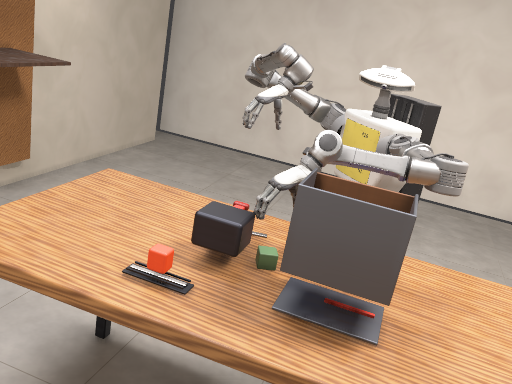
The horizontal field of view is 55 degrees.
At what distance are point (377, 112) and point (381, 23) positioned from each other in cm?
327.4

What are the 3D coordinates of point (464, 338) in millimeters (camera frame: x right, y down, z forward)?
(524, 368, 1234)

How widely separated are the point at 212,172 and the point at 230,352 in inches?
144.26

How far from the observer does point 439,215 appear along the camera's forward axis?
4643mm

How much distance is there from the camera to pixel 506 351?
1.212 m

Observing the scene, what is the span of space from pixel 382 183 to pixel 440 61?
3347 millimetres

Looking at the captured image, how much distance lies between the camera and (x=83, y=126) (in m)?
4.147

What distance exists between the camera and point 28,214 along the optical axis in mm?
1452

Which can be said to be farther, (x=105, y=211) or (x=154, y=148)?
(x=154, y=148)

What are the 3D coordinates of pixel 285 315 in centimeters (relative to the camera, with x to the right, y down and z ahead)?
(7.1, 29.9, 118.7)

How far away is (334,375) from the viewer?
3.309 feet

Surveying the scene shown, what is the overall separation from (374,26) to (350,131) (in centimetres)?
327.1

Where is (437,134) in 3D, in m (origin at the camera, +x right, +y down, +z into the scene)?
(1.808, -0.573, 4.889)

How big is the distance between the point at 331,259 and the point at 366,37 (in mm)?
4230

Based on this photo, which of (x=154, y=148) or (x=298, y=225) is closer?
(x=298, y=225)

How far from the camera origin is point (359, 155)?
137.7cm

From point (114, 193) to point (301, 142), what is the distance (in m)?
3.809

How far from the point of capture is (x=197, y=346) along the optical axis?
41.55 inches

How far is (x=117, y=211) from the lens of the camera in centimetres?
158.6

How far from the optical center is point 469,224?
14.919 feet

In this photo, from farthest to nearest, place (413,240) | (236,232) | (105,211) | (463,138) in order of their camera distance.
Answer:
(463,138)
(413,240)
(105,211)
(236,232)

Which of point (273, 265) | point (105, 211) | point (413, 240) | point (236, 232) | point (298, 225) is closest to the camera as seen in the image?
point (298, 225)

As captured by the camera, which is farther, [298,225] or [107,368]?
[107,368]
